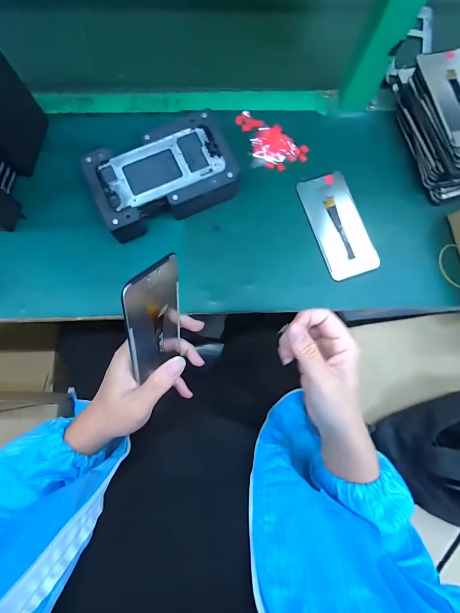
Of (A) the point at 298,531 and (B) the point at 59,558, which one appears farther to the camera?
(A) the point at 298,531

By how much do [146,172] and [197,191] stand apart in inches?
2.95

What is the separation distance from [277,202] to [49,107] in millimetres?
366

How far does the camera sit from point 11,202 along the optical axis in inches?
16.99

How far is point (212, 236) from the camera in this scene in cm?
44.8

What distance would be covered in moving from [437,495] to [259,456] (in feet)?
0.889

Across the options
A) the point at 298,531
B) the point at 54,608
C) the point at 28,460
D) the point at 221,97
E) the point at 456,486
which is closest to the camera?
the point at 54,608

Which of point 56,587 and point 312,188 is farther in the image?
point 312,188

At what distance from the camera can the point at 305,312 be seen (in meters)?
0.318

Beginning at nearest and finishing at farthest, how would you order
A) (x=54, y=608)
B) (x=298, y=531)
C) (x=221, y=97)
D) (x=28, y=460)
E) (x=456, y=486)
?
(x=54, y=608) < (x=298, y=531) < (x=28, y=460) < (x=456, y=486) < (x=221, y=97)

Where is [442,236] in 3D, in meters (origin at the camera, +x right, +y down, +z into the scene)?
(0.309, -0.101, 0.465)

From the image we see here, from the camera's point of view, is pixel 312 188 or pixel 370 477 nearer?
pixel 370 477

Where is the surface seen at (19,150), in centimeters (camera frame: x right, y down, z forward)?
(-28.5, -21.1, 43.3)

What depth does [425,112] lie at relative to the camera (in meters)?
0.449

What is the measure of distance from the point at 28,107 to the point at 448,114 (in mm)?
570

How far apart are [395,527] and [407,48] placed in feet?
2.329

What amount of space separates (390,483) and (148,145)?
498 millimetres

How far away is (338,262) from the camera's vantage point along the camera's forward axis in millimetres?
451

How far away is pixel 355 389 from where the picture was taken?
31.8cm

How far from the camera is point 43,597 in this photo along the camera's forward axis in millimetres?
171

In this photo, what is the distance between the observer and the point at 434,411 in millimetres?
425

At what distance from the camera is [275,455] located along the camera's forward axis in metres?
0.330

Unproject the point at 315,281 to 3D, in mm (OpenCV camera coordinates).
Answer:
(121, -36, 451)
